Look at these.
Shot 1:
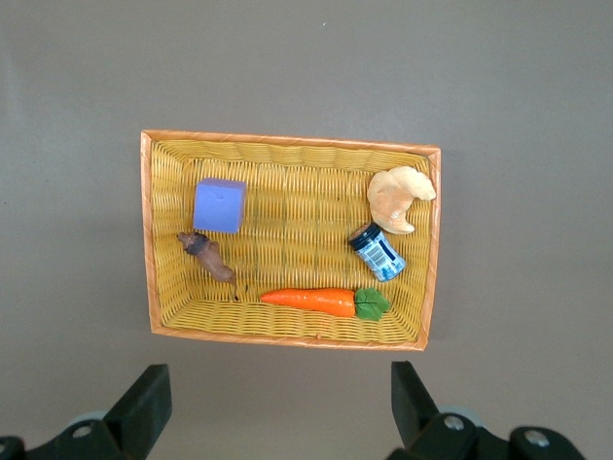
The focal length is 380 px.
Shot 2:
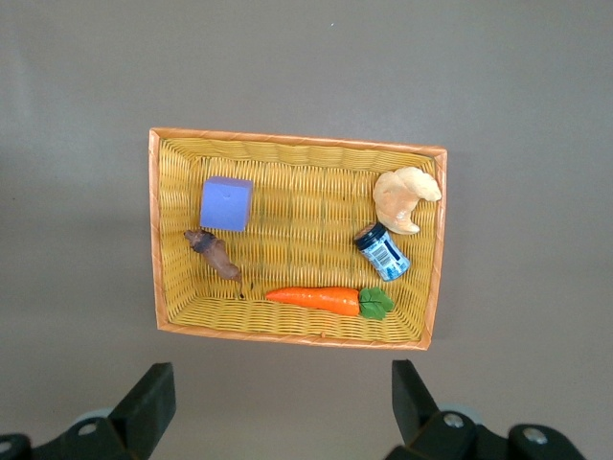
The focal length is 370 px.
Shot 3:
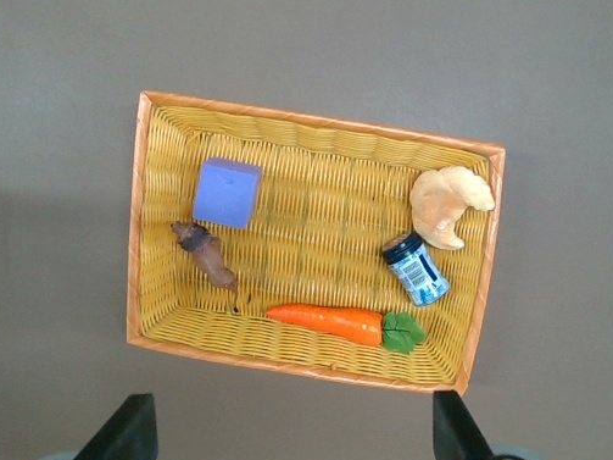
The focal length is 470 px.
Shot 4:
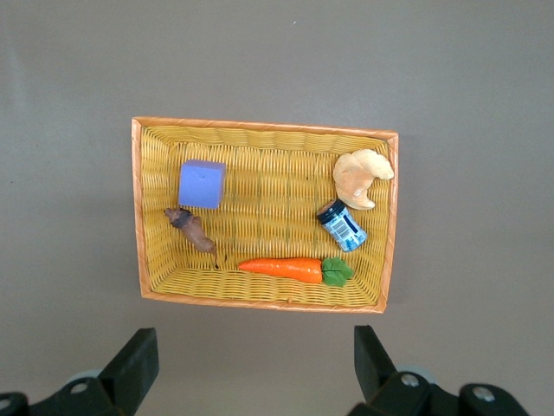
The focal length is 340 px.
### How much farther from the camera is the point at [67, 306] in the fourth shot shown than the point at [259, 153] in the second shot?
8.5 cm

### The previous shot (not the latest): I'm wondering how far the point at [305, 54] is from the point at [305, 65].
1.2 cm

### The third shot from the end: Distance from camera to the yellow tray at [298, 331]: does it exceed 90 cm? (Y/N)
N

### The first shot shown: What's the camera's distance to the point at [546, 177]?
55.1 cm

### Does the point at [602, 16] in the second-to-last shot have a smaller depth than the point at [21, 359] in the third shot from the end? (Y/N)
Y

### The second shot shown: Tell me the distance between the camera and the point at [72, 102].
54.3 cm

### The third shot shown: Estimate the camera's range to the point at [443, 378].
54.0 cm

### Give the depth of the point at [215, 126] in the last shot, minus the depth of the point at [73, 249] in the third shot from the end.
-9.2 cm

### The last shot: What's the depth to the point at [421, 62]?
53.0 cm

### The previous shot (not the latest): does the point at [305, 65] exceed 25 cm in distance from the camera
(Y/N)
Y

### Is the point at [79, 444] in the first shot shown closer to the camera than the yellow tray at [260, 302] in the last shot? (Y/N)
Y

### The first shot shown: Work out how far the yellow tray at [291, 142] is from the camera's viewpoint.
48.6 cm

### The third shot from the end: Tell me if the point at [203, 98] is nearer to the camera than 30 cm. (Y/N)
N

